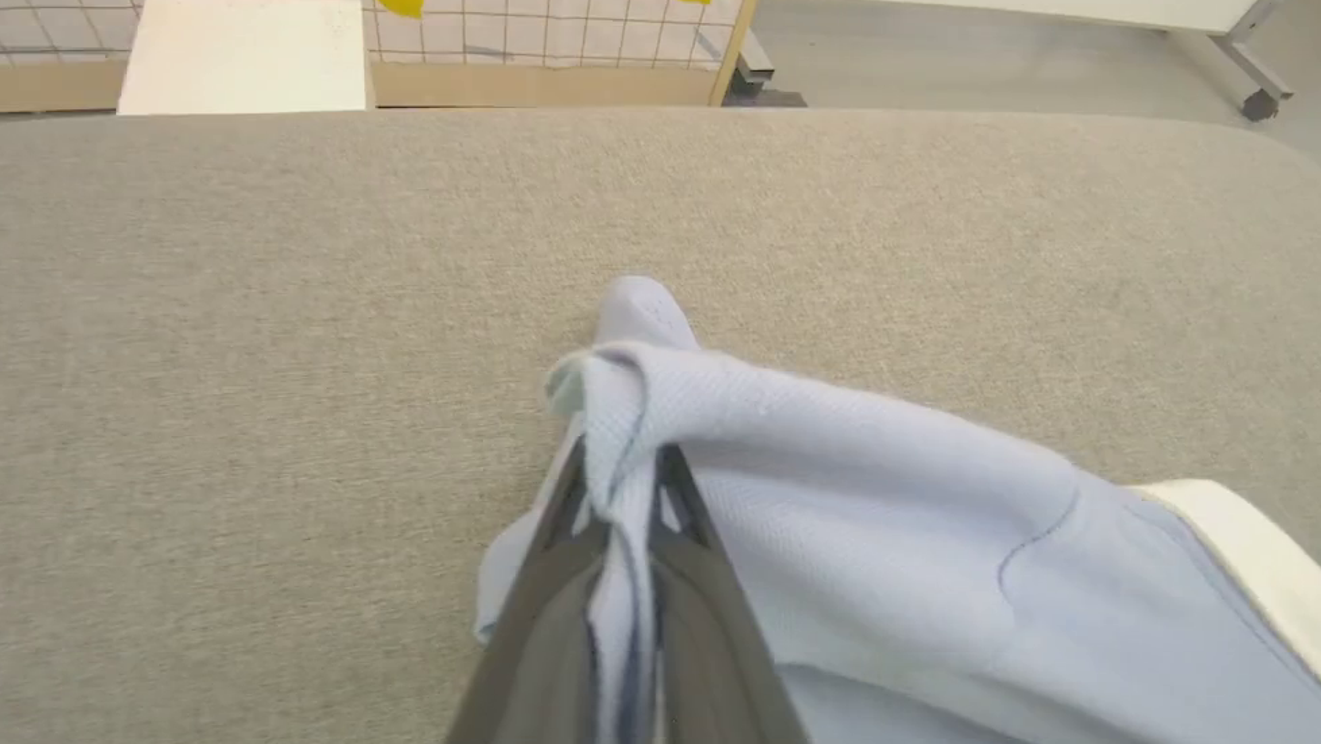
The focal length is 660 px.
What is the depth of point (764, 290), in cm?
29.6
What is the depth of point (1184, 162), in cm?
43.9
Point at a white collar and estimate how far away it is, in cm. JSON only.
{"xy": [1317, 628], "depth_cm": 18.2}
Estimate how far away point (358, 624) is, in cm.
20.0
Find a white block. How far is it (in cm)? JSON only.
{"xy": [246, 53], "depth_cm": 65.4}
